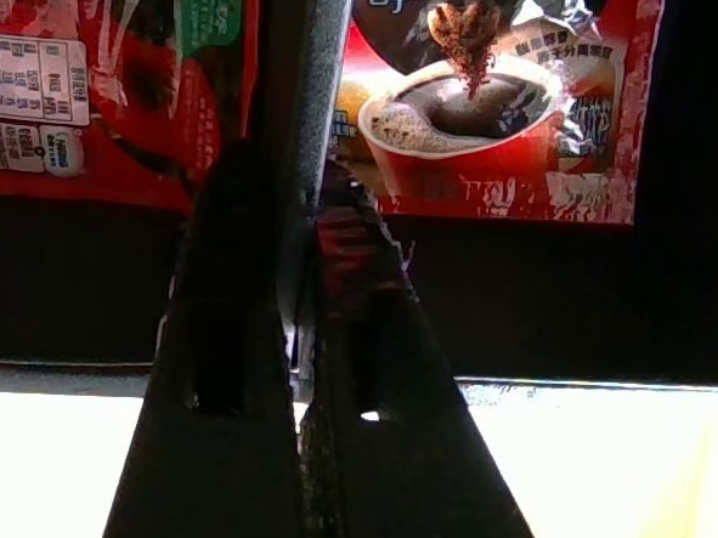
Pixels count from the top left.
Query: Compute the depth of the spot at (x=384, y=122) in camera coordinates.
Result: about 0.166 m
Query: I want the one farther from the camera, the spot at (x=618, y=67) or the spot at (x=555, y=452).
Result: the spot at (x=555, y=452)
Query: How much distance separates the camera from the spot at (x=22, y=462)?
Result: about 0.287 m
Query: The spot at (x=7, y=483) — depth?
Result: about 0.291 m
